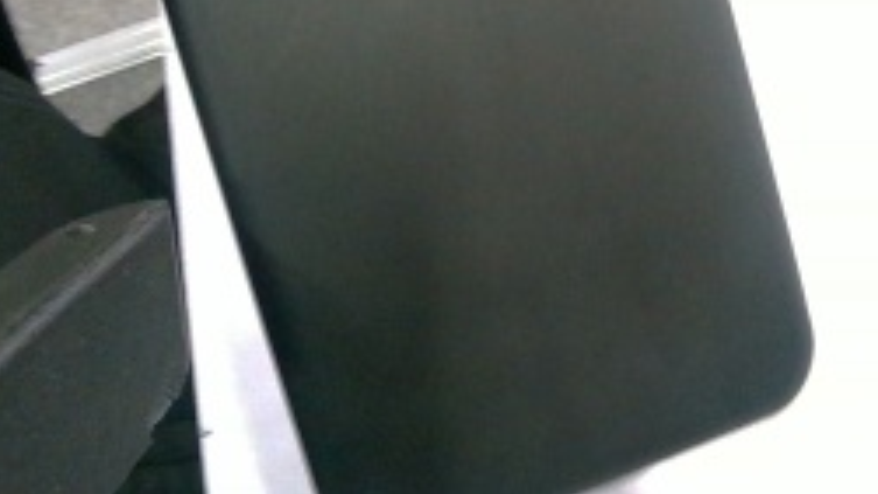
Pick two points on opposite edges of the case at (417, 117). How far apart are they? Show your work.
Physical size ≈ 6.3 cm
Endpoints: (223, 172), (732, 30)
Size in the image = √((732 - 223)² + (172 - 30)²) = 528 px
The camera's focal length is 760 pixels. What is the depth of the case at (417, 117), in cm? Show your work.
Distance from the camera = focal length × physical size / size in the image = 760 × 6.3 / 528 = 9.1 cm
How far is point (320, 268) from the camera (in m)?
0.086
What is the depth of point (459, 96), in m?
0.089
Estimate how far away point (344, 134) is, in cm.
8.7
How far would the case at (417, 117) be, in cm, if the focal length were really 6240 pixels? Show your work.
Distance from the camera = focal length × physical size / size in the image = 6240 × 6.3 / 528 = 74.5 cm
